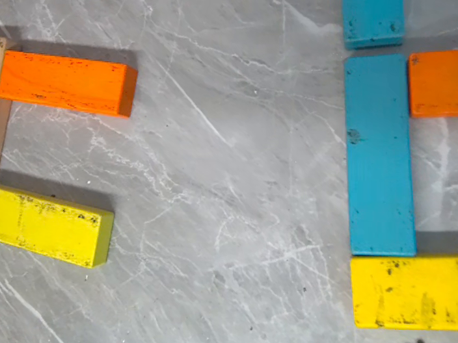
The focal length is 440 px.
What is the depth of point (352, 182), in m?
0.21
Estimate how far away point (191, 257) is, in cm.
24.6
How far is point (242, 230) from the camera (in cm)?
24.0
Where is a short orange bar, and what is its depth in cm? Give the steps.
Pixel: (70, 83)
Edges: (63, 108), (71, 58)
Span in the image = sqrt((71 - 63)^2 + (108 - 58)^2) = 51 px
Real span: about 2.9 cm
Depth = focal length * real span / span in the image = 440 * 2.9 / 51 = 25.0 cm
